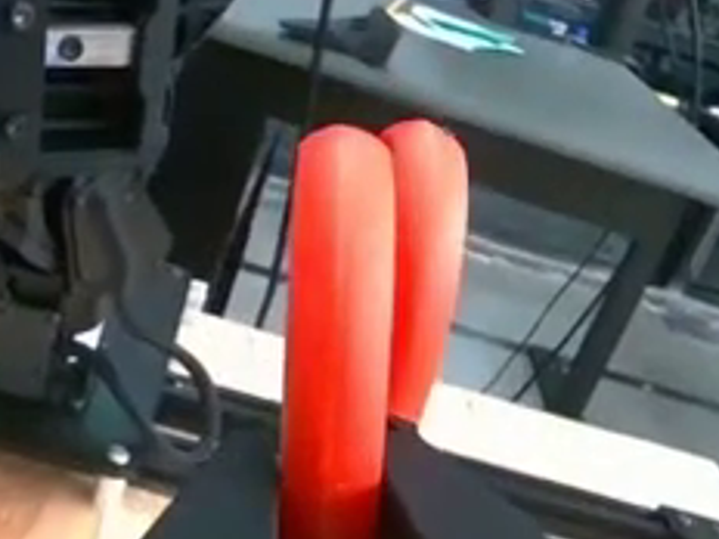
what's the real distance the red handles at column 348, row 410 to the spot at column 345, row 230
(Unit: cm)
1.5 centimetres
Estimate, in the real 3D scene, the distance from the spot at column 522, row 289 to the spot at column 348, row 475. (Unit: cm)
318.1 centimetres
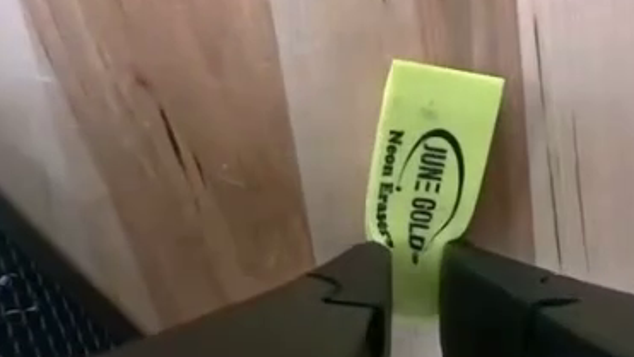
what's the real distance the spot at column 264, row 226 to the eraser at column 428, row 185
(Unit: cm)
3.1 centimetres
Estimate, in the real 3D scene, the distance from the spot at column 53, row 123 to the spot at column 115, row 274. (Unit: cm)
3.0 centimetres
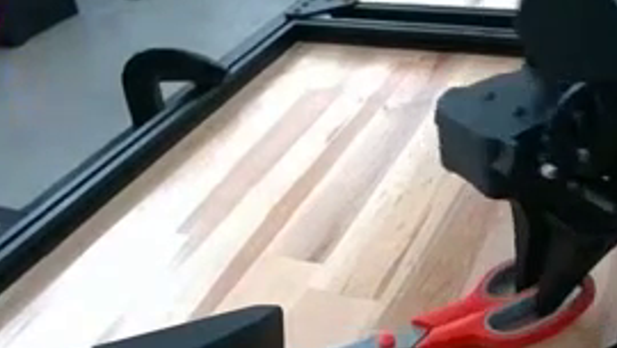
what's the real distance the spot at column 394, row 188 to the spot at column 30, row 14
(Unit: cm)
341.1 centimetres
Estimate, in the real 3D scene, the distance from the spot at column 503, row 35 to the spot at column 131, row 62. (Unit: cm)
35.3 centimetres
